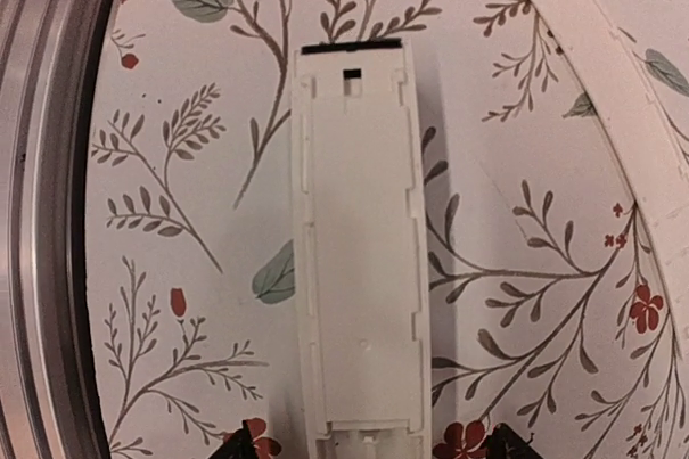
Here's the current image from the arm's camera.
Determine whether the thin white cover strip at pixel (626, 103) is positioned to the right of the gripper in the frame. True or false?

True.

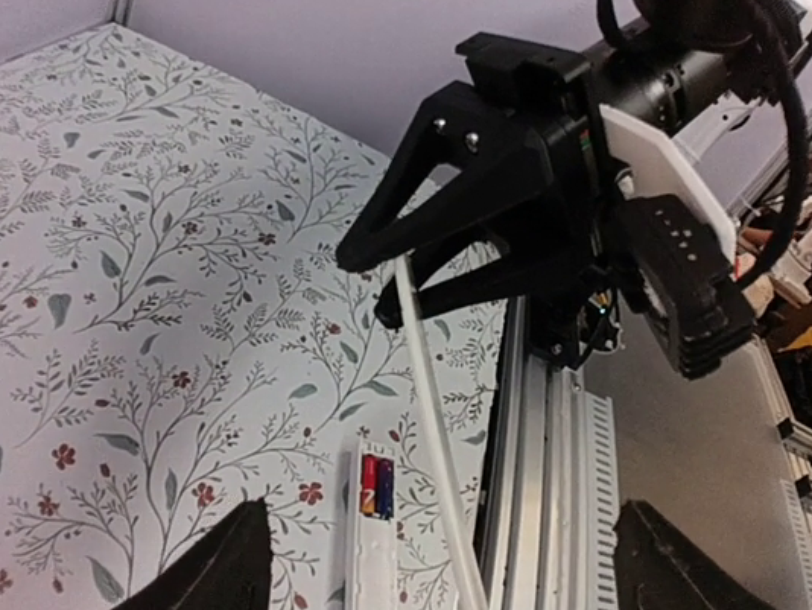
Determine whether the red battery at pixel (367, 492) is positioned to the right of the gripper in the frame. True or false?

False.

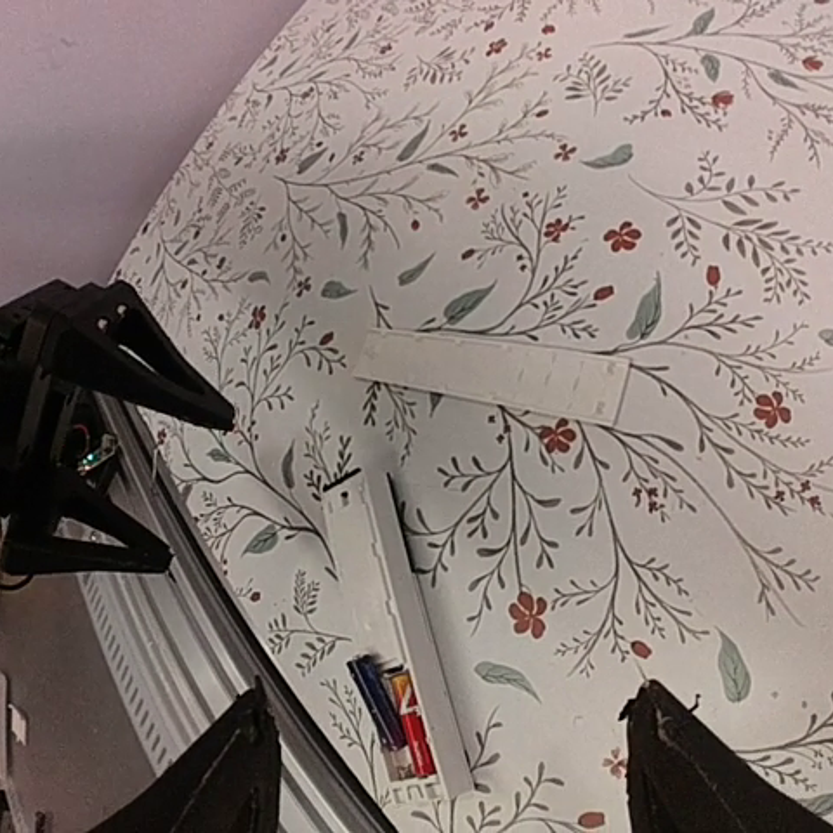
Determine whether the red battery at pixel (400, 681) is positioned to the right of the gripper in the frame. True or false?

False.

